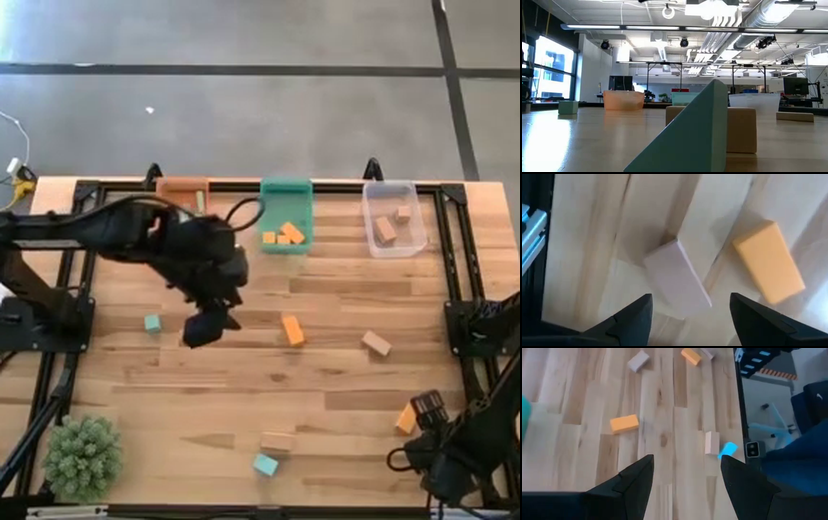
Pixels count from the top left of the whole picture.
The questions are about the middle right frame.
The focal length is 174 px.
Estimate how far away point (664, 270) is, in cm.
14.7
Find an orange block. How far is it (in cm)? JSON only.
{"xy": [769, 261], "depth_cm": 13.2}
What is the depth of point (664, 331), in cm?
17.6
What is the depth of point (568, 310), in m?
0.167
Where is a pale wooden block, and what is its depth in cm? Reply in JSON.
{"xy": [677, 279], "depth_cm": 14.9}
